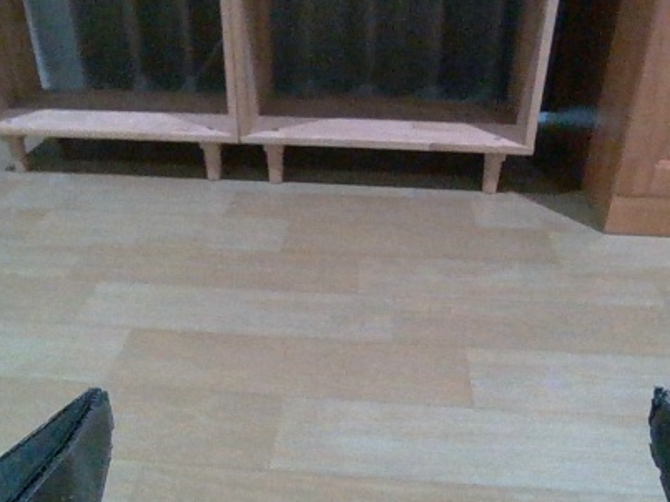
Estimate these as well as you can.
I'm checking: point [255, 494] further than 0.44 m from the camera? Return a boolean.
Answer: true
